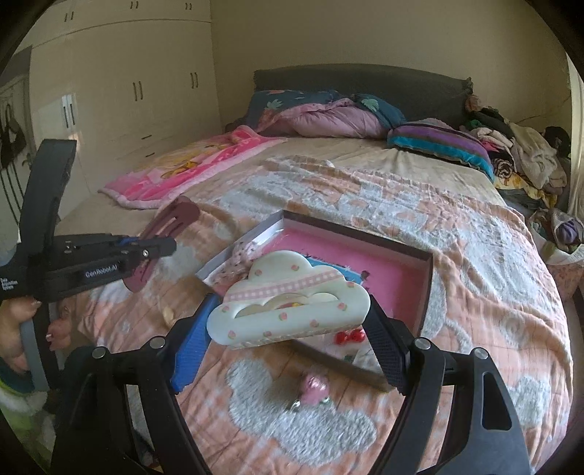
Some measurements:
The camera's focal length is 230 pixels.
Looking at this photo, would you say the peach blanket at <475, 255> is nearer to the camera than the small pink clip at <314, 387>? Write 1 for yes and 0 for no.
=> 0
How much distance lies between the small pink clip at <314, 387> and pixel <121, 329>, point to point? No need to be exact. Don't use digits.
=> three hundred twelve millimetres
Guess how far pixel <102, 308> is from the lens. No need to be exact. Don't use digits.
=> two hundred ninety-four millimetres
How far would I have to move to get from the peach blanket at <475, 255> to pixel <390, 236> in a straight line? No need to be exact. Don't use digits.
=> two hundred millimetres
